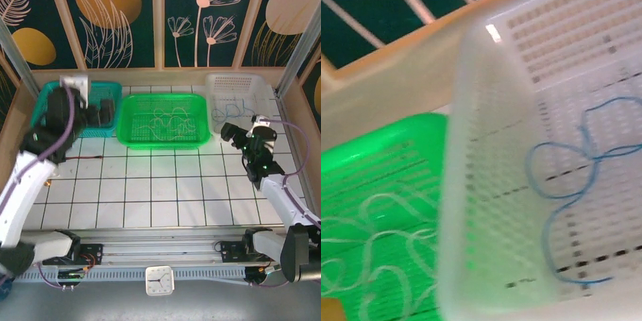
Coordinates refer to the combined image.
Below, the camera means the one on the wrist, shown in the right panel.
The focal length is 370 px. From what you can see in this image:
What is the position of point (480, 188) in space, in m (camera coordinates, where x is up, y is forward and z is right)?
(-0.021, 0.283, -0.001)

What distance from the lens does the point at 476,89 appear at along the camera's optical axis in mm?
354

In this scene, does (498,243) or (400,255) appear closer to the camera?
(498,243)

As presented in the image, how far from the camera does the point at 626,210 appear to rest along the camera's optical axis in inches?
11.81

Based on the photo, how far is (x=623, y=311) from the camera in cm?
16.0

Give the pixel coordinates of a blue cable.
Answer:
[595,151]

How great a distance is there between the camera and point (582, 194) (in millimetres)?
328

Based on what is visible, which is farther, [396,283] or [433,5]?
[433,5]

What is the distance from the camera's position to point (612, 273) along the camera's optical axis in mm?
273

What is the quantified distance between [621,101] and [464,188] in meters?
0.209

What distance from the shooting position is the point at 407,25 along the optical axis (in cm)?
46.4

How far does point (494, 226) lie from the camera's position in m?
0.274

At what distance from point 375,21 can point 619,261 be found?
382mm

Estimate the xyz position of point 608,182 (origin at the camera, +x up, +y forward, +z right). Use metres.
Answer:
(-0.020, 0.325, 0.114)

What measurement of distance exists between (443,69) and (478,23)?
0.350ft

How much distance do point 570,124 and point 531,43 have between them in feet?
0.345

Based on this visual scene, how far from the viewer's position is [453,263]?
226mm

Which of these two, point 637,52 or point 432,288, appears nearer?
point 432,288
